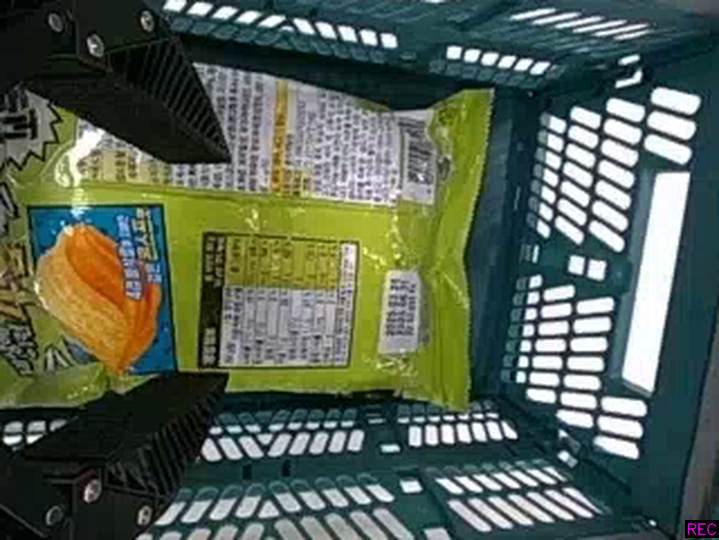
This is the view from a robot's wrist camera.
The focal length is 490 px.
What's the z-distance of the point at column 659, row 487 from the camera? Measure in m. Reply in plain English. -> I'd say 0.186 meters.
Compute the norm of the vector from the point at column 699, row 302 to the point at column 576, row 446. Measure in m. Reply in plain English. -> Just about 0.101 meters.
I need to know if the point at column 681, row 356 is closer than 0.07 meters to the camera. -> No.
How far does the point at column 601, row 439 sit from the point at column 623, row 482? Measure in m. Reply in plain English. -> Close to 0.021 meters.
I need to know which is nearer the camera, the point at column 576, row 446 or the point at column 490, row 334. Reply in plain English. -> That would be the point at column 576, row 446.
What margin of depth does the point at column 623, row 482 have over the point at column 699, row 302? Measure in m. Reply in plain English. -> I'd say 0.035 meters.
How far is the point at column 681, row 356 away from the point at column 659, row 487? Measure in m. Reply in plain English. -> Close to 0.054 meters.
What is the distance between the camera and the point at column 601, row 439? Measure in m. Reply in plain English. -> Estimated at 0.220 meters.
